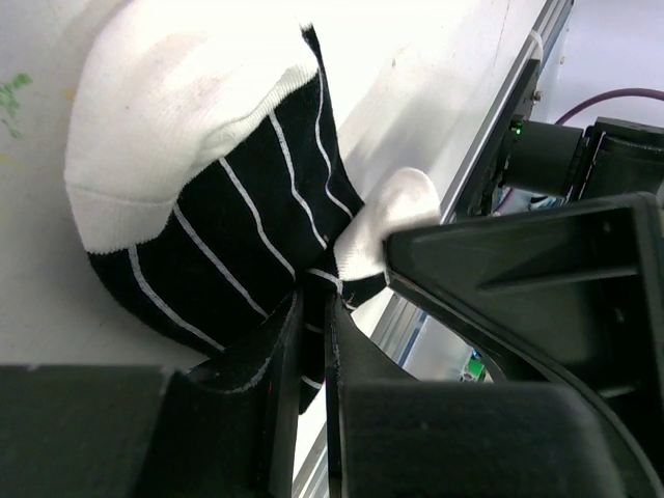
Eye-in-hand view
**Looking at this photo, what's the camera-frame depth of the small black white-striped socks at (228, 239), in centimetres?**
11.3 centimetres.

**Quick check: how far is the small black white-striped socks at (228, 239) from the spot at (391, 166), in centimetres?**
11.3 centimetres.

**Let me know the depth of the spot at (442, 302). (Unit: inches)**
5.4 inches.

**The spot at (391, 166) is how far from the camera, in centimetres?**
20.1 centimetres.

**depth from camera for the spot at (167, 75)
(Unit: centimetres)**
7.4 centimetres.

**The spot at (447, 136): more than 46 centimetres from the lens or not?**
No.

